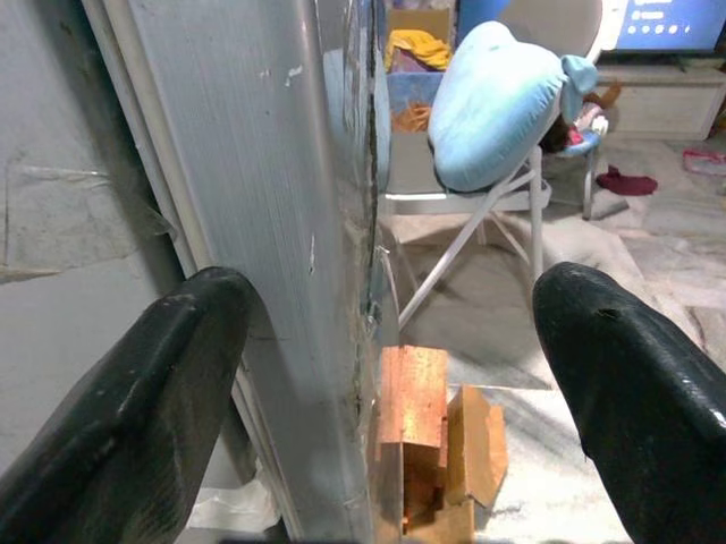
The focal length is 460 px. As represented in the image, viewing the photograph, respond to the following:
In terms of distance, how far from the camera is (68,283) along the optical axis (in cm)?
10.6

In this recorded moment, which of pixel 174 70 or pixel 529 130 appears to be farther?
pixel 529 130

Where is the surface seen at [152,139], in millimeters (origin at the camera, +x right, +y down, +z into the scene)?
(-41, -25, 87)

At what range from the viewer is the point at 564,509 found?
2.594ft

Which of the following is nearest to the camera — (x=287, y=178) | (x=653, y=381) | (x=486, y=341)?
(x=653, y=381)

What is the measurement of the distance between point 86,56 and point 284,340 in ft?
0.226

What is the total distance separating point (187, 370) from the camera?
0.069 metres

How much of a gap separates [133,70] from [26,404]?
0.093 m

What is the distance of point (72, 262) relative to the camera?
0.104 m

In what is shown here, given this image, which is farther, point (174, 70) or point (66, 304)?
point (66, 304)

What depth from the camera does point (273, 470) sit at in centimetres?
14.4

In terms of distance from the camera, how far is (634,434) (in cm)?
6.7

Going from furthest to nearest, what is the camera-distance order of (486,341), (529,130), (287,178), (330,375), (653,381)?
(486,341) > (529,130) > (330,375) > (287,178) > (653,381)

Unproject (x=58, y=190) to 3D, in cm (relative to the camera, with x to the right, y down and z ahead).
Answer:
(-6.1, -1.6, 9.1)

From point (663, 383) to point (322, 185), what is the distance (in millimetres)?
66

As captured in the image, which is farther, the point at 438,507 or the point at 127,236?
the point at 438,507

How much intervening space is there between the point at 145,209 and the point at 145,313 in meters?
0.033

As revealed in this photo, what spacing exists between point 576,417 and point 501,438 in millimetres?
868

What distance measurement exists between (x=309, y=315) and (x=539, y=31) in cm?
96.9

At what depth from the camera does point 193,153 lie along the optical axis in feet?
0.284

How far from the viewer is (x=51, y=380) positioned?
116 mm

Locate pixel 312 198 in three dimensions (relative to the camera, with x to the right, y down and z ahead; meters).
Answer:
(-0.011, -0.014, 0.093)

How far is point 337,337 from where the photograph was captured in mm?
118
